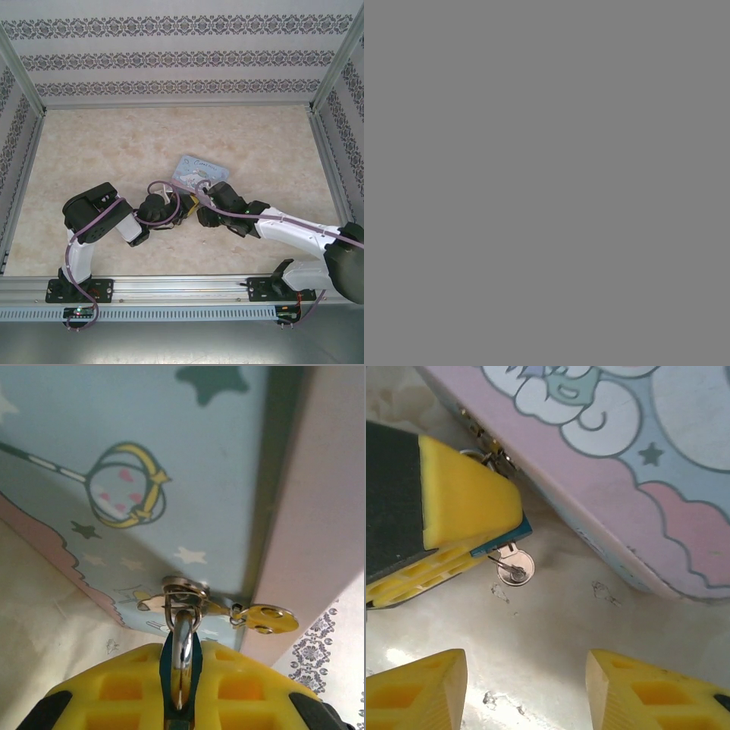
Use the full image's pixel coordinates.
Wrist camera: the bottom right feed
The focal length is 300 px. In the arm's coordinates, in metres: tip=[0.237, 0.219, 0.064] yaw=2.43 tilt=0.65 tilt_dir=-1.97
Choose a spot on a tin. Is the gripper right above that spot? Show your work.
Tin: at (646, 480)
Going straight down, the gripper lands at: (550, 640)
Gap right in the image: about 0.036 m
Gap up in the image: about 0.049 m
Image right, in the arm's axes = (cos(yaw), sin(yaw)) = (cos(2.43), sin(2.43)) = (-0.757, 0.653)
Image up, in the arm's axes = (-sin(yaw), cos(yaw)) = (-0.653, -0.757)
Move = gap right * image right + gap up * image up = 0.036 * (-0.757, 0.653) + 0.049 * (-0.653, -0.757) = (-0.059, -0.014) m
Goal = tip + move = (0.237, 0.219) + (-0.059, -0.014) = (0.178, 0.205) m
Distance to move = sqrt((-0.059)^2 + (-0.014)^2) = 0.061 m
Lined up (within 0.02 m)? 0.061 >= 0.02, so no
